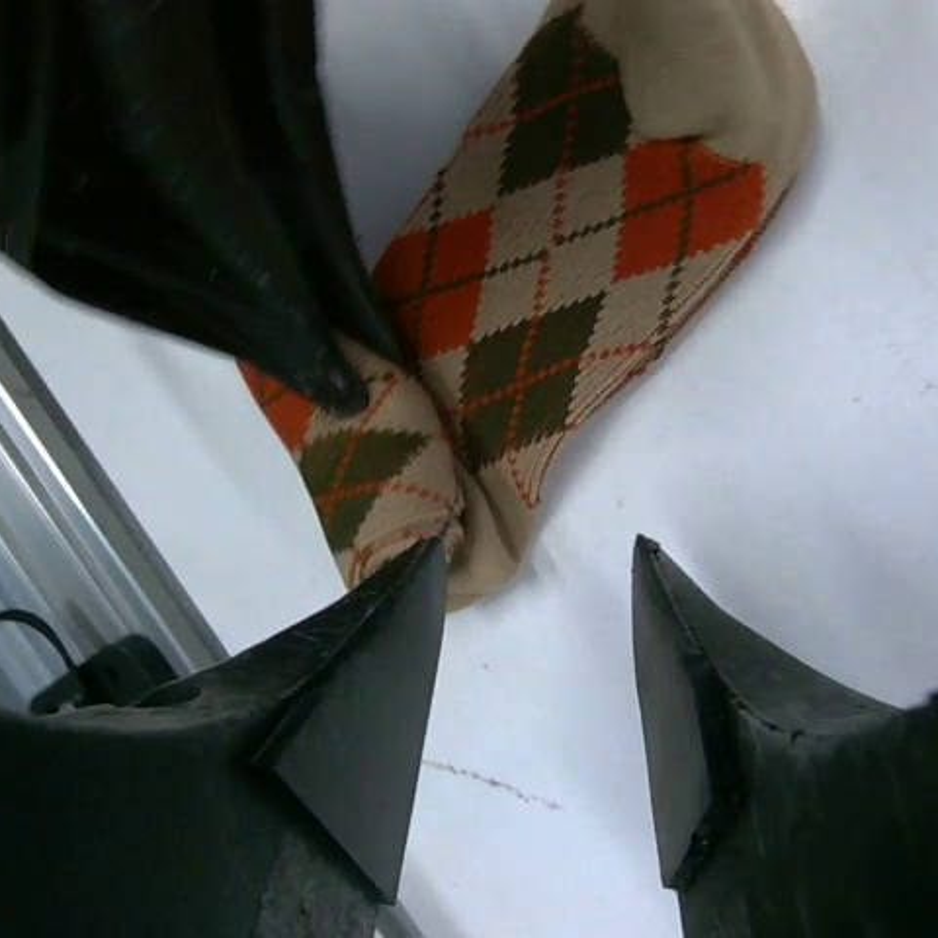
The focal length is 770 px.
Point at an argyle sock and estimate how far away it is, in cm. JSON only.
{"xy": [628, 161], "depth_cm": 18.9}
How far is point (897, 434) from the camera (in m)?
0.197
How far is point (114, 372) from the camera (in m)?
0.266
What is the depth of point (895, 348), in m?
0.192
